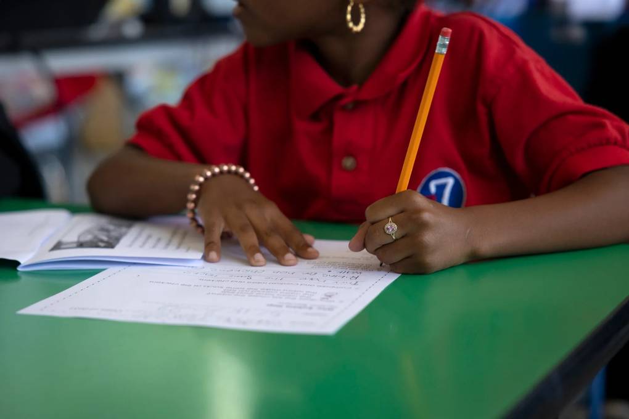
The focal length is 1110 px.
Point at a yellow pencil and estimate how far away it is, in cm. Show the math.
Pixel: (425, 108)
Edge pixels: (401, 191), (447, 28)
Span in the image = √((447 - 401)² + (191 - 28)²) = 169 px
Real span ≈ 12.7 cm
Depth = focal length × real span / span in the image = 1110 × 12.7 / 169 = 83.4 cm
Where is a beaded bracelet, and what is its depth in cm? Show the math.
Pixel: (205, 177)
Edge pixels: (185, 213), (242, 166)
Span in the image = √((242 - 185)² + (213 - 166)²) = 74 px
Real span ≈ 6.4 cm
Depth = focal length × real span / span in the image = 1110 × 6.4 / 74 = 96.0 cm
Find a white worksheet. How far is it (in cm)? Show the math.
Pixel: (232, 293)
Edge pixels: (18, 312), (396, 278)
Span in the image = √((396 - 18)² + (312 - 278)²) = 380 px
Real span ≈ 27.0 cm
Depth = focal length × real span / span in the image = 1110 × 27.0 / 380 = 78.9 cm
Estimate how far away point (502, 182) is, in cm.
102.2
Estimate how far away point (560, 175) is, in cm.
91.8
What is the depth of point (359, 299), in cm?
76.9
